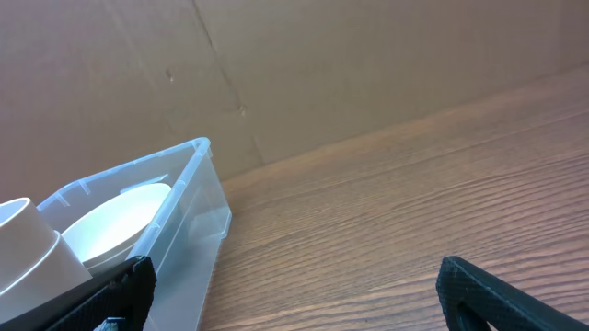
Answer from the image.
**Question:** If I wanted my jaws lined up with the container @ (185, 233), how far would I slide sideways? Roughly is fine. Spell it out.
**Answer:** Left: one hundred twenty-one millimetres

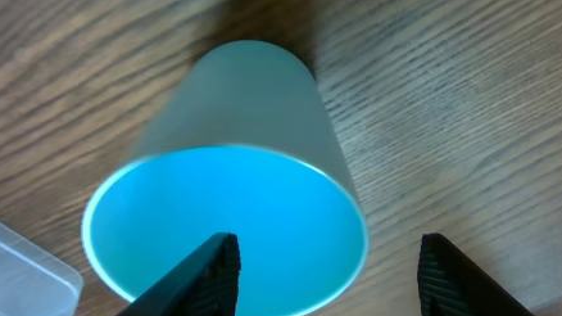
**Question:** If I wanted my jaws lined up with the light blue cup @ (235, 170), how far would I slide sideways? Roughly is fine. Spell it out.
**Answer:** Left: thirty-seven millimetres

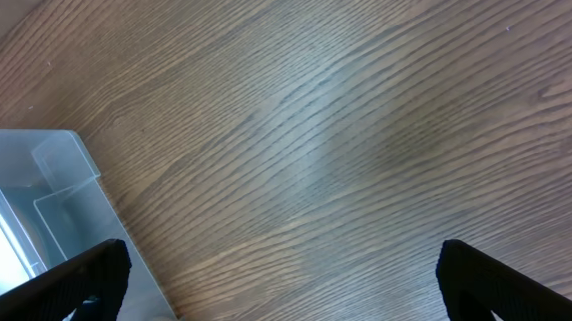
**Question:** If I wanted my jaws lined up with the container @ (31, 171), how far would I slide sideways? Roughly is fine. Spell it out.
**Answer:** Left: two hundred seventy-five millimetres

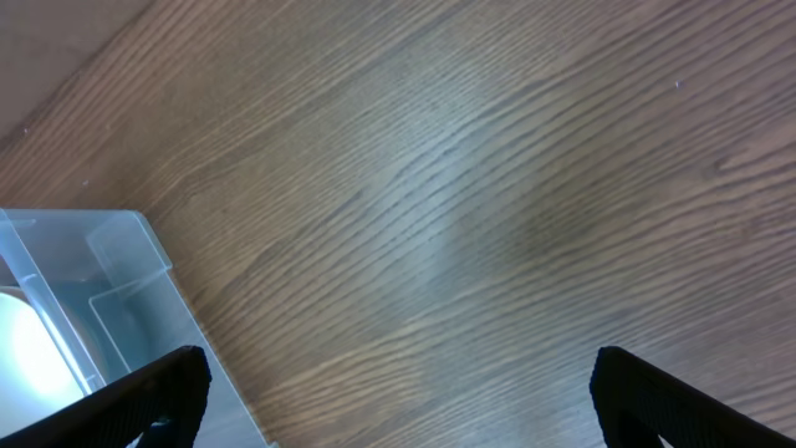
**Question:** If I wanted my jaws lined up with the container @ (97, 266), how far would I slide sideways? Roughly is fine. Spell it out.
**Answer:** Left: three hundred millimetres

